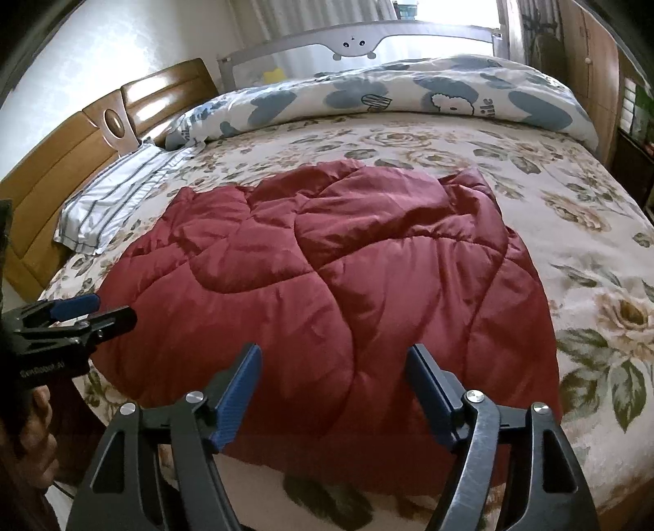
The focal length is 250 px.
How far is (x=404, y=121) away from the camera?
64.0 centimetres

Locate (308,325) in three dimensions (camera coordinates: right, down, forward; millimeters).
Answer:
(-13, 27, 143)

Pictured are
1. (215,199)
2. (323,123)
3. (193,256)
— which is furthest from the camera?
(323,123)

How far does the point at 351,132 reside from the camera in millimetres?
628

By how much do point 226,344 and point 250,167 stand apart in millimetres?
583

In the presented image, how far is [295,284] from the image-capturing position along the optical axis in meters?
0.163

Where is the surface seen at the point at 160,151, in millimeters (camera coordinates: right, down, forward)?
(-839, -624, 902)

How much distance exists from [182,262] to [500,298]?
0.875ft

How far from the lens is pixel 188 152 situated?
0.861 meters

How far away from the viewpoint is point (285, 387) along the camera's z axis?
0.127 metres

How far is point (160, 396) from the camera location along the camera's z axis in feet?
0.474

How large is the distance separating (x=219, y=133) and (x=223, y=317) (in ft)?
3.492

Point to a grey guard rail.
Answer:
(359,41)

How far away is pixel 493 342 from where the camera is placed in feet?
0.384

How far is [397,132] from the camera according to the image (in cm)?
57.6

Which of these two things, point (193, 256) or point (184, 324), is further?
point (193, 256)

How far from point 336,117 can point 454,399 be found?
93.0 centimetres

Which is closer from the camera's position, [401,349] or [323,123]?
[401,349]
